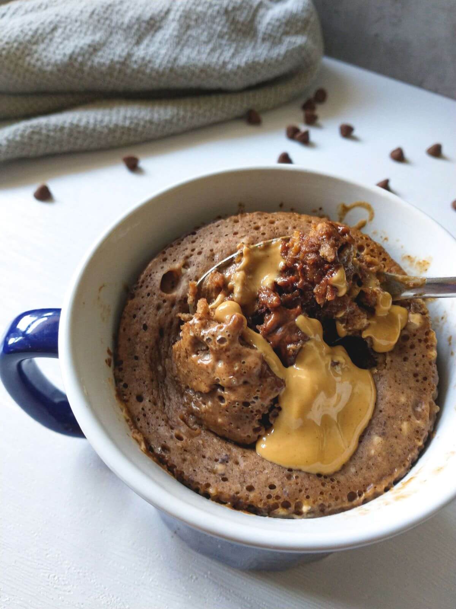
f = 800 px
Question: Give your best guess for how wide the mug cake @ (278, 365) is. (in centimetres)
Answer: 8.7 centimeters

Question: Would you mind estimating how wide the melted peanut butter @ (314, 400) is? (in centimetres)
Answer: 3.4 centimeters

Question: Length of the straight line joining the melted peanut butter @ (314, 400) and the mug cake @ (278, 365)? (in centimetres)
Answer: 1.3 centimeters

